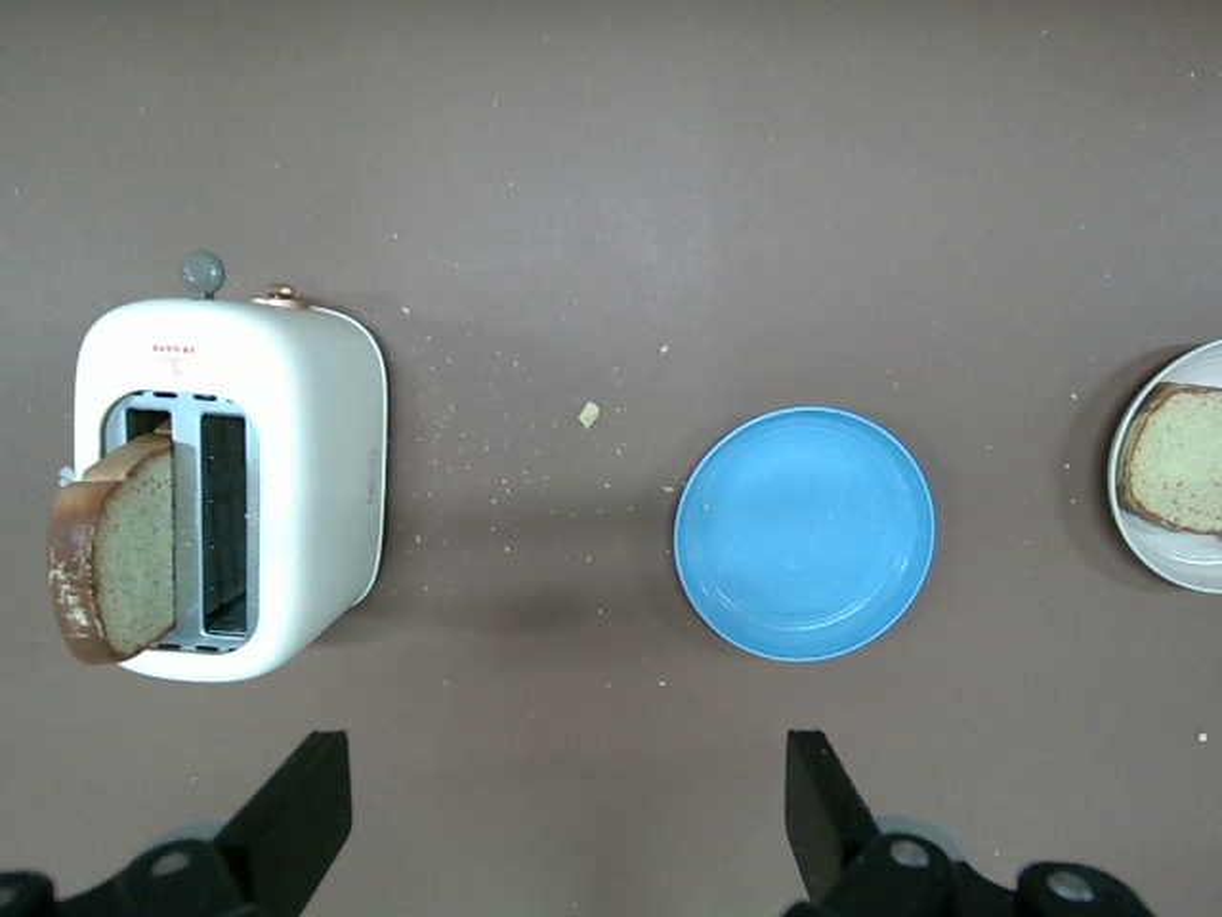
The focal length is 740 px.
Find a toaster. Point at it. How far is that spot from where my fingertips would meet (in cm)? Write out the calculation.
Where the fingertips would meet: at (570, 746), depth ≈ 16.4 cm
Toaster: at (264, 386), depth ≈ 40.4 cm
Ahead = object depth - fingertip depth = 40.4 - 16.4 = 24.0 cm
Right of the fingertips ≈ -18.3 cm
Down from the fingertips ≈ -10.6 cm
Straight-line distance = sqrt(ahead^2 + right^2 + down^2) = sqrt(24.0^2 + (-18.3)^2 + (-10.6)^2) = 32.0 cm
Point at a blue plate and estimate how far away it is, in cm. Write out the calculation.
Position in the image: (804, 524)
Edges: (674, 533), (932, 533)
Size in the image = 932 - 674 = 258 px
Real size ≈ 19.6 cm
Depth = focal length * real size / size in the image = 740 * 19.6 / 258 = 56.2 cm
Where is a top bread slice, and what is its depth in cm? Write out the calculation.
Position in the image: (111, 520)
Edges: (109, 452), (114, 662)
Size in the image = sqrt((114 - 109)^2 + (662 - 452)^2) = 210 px
Real size ≈ 10.6 cm
Depth = focal length * real size / size in the image = 740 * 10.6 / 210 = 37.4 cm
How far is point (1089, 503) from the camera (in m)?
0.580
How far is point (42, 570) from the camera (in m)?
0.585
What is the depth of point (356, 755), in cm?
60.9
